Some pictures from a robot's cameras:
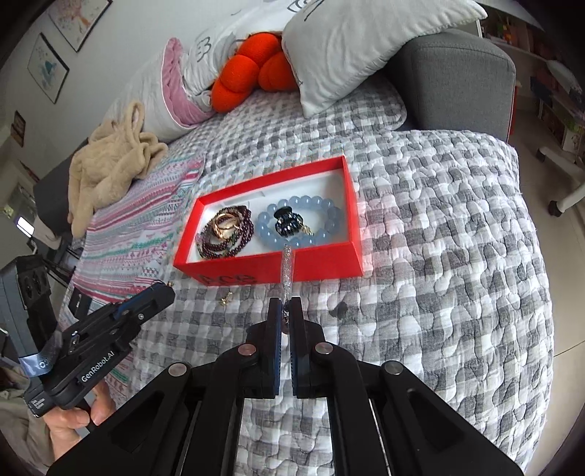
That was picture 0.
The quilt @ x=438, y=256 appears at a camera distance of 16.1 centimetres.
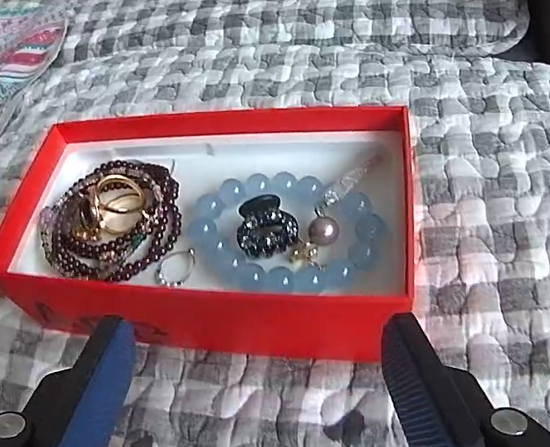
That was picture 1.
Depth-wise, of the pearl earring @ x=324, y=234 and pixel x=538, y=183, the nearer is the pearl earring @ x=324, y=234.
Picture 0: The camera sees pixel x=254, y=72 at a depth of 52.4 centimetres.
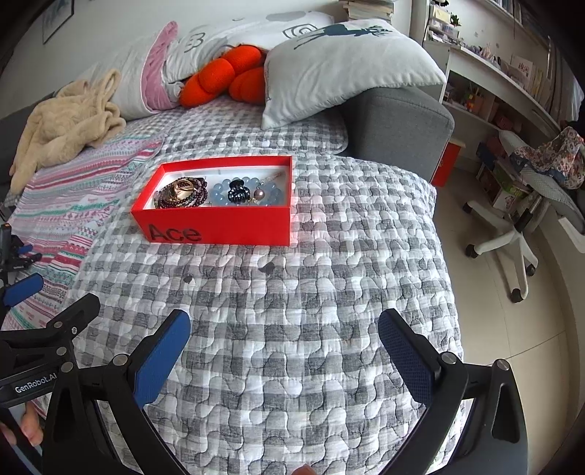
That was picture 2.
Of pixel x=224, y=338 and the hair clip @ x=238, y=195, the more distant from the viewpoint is the hair clip @ x=238, y=195.
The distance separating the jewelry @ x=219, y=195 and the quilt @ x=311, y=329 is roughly 16.7 centimetres.
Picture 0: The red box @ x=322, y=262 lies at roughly 16.9 centimetres from the camera.
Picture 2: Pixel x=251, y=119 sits 50.7 centimetres from the camera.
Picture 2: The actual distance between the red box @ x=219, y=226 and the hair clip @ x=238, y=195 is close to 3.9 centimetres.
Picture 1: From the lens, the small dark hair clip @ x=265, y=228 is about 19.5 centimetres away.
